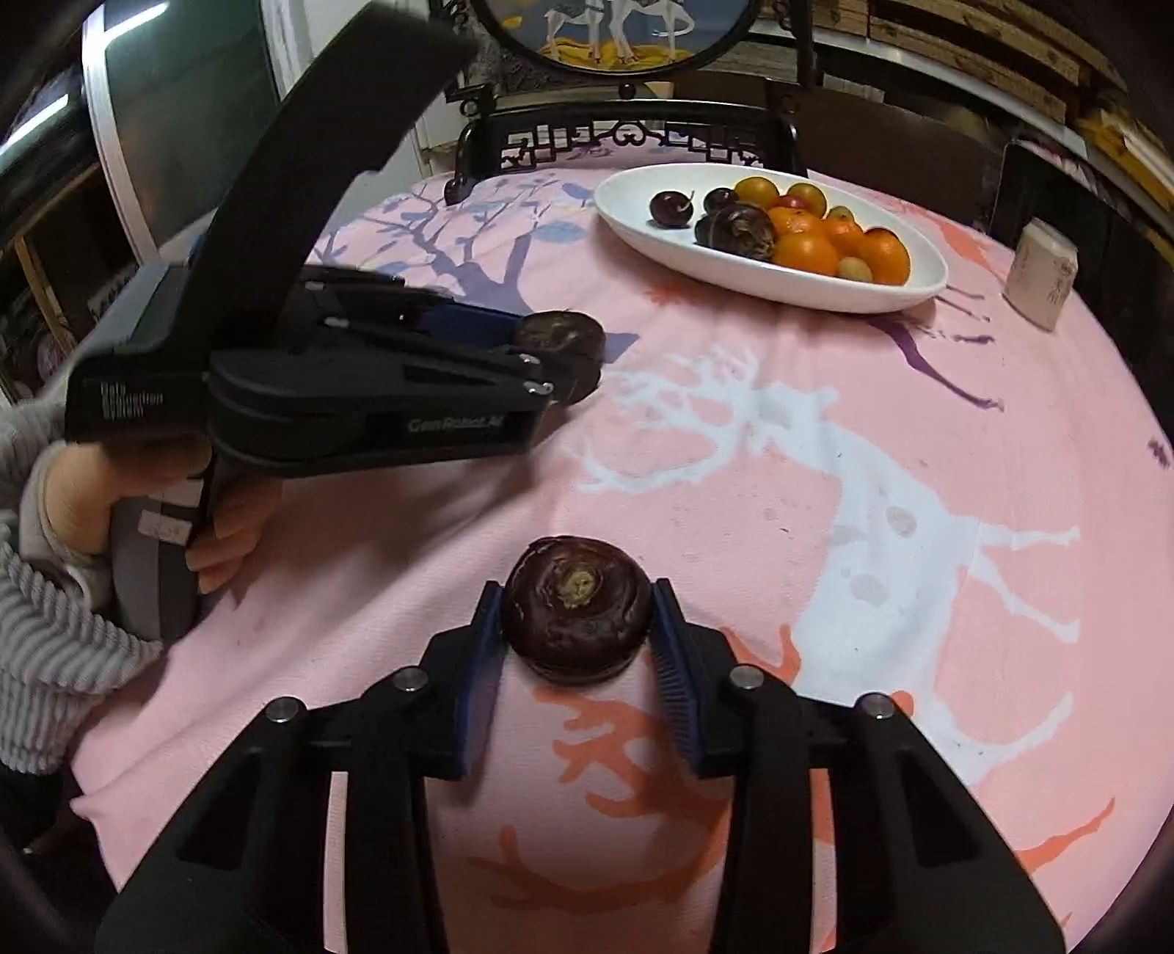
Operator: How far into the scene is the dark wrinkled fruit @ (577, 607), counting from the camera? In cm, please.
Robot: 10.8 cm
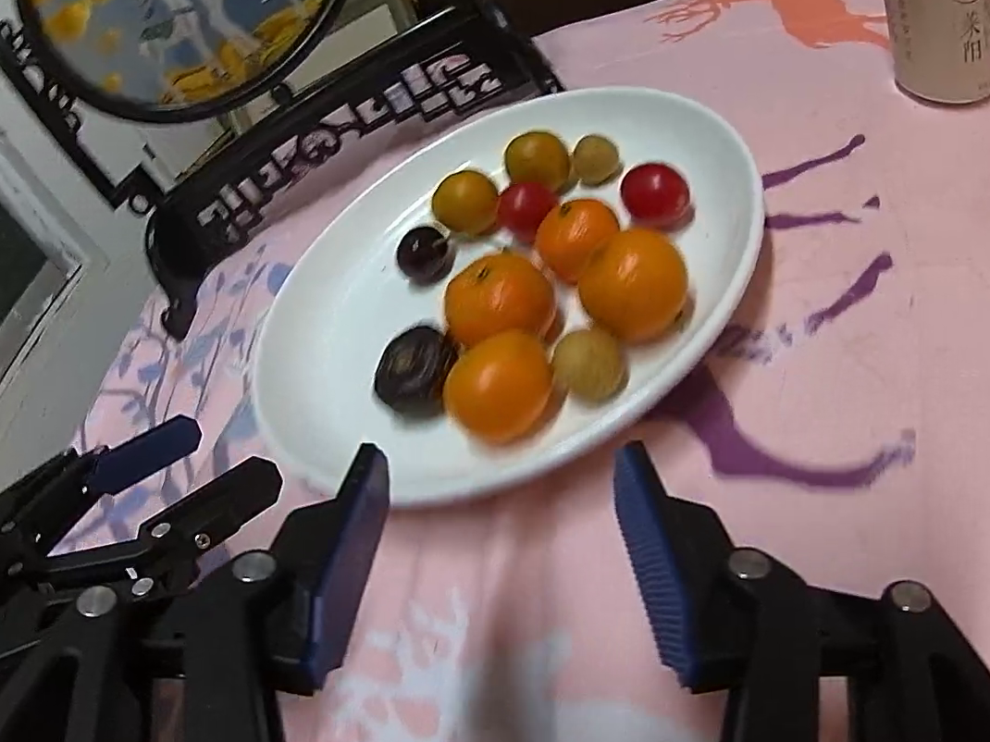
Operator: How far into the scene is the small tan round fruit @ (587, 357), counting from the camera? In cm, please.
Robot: 18.6 cm
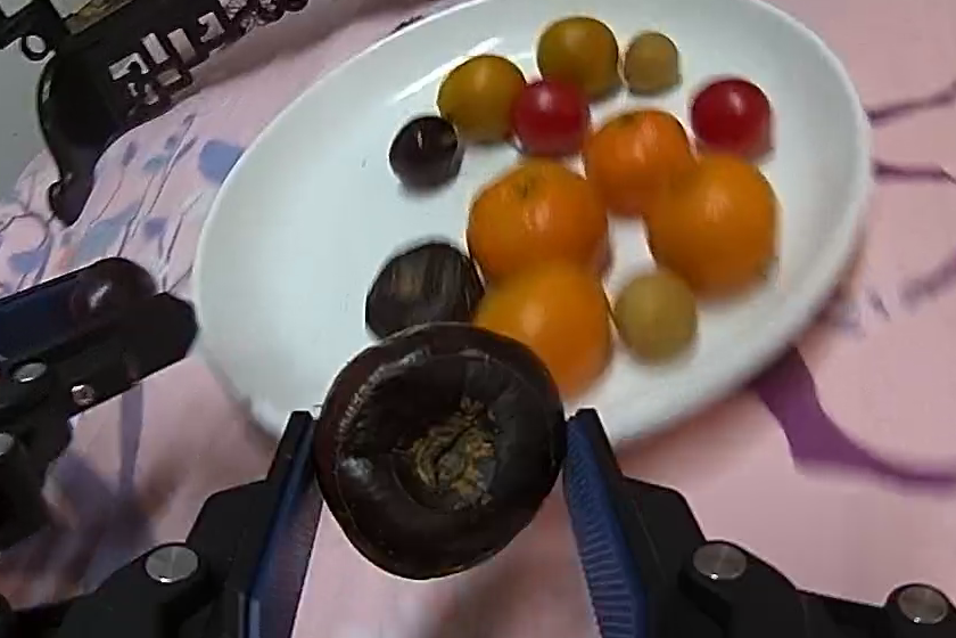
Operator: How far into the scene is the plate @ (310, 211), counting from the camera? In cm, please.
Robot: 30.7 cm
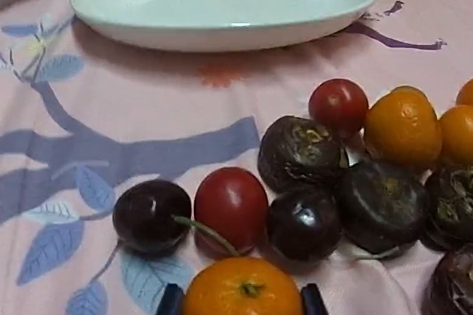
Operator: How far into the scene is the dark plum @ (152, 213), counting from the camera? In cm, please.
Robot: 12.9 cm
